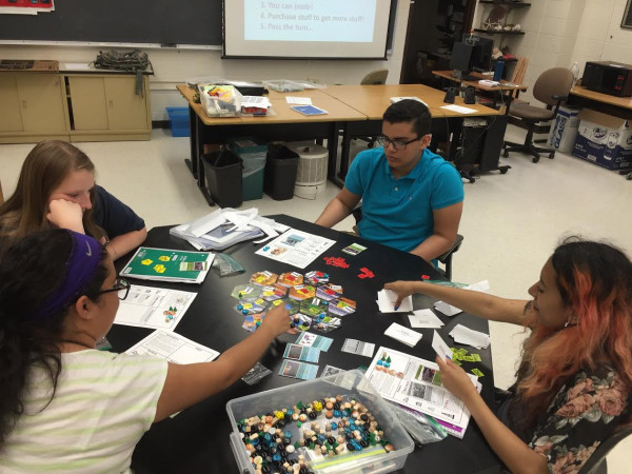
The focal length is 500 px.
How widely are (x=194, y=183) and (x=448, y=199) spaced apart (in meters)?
2.89

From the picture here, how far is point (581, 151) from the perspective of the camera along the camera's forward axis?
231 inches

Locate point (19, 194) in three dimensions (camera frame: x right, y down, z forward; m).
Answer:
(-0.99, -0.14, 1.68)

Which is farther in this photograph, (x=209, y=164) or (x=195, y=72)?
(x=195, y=72)

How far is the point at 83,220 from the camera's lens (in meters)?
1.76

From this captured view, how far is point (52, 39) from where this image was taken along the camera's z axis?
16.6ft

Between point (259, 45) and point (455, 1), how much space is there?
3.52 meters

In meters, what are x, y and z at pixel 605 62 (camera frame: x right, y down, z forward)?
(3.29, -1.98, 5.69)

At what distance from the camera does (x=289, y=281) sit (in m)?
1.73

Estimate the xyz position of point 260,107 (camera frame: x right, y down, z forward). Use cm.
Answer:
(-43, -99, 386)

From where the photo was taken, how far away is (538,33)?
688 centimetres

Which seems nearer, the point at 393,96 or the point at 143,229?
the point at 143,229

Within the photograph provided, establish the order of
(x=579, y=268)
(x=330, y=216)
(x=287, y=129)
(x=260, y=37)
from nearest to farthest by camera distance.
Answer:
(x=579, y=268) < (x=330, y=216) < (x=287, y=129) < (x=260, y=37)

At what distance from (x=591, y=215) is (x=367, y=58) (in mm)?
3258

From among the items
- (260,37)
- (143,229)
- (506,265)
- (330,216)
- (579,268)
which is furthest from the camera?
(260,37)

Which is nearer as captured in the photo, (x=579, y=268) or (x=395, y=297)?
(x=579, y=268)

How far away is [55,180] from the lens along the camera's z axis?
1671 millimetres

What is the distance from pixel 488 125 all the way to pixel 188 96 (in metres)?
2.86

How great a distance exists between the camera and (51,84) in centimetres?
490

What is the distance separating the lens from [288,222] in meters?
2.21

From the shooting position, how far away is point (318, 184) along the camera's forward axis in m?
4.44

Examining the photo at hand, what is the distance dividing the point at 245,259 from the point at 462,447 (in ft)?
3.33

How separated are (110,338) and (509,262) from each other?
2.88 metres
